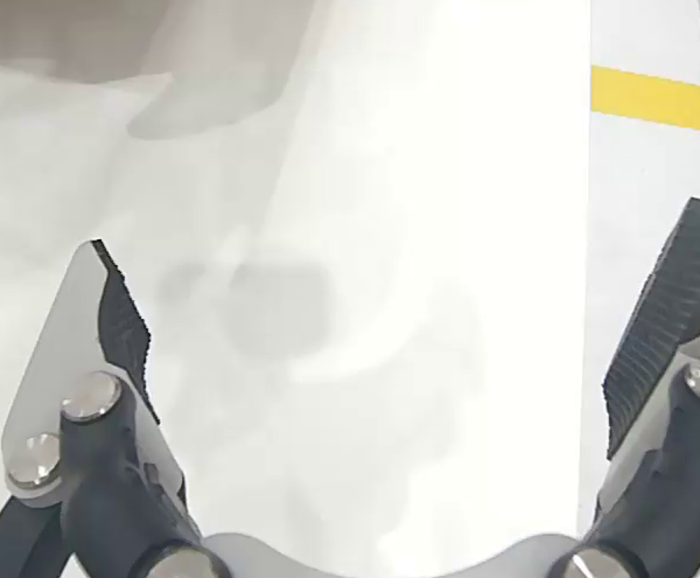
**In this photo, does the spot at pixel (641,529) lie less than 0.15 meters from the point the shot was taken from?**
yes

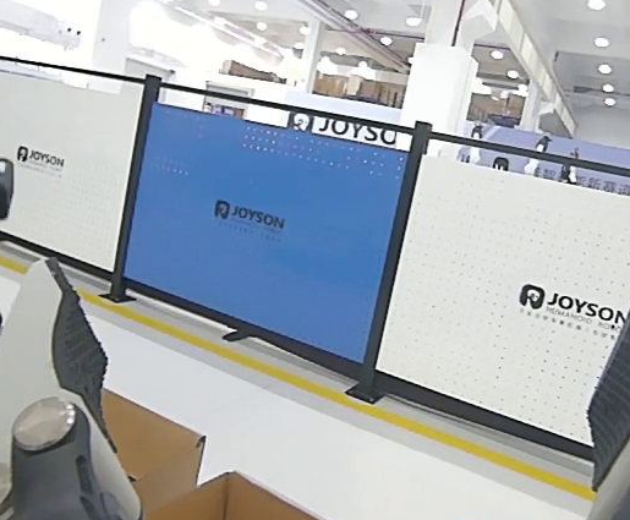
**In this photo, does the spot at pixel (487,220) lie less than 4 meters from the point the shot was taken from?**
yes

